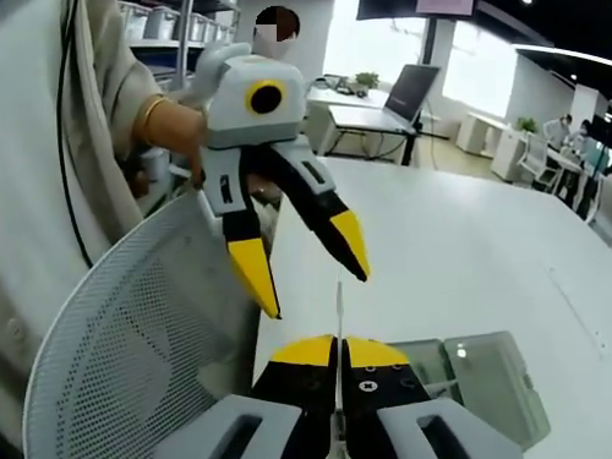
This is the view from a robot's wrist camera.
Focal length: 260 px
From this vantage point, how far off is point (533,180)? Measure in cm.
The depth is 242.0 centimeters.
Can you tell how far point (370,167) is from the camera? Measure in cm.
Looks like 72.2 centimeters.
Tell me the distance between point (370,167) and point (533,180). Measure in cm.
It's about 331.6 centimeters.
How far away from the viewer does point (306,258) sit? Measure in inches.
About 15.5 inches from the camera.
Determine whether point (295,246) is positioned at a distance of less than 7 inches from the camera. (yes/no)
no
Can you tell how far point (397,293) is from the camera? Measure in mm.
That's 342 millimeters.
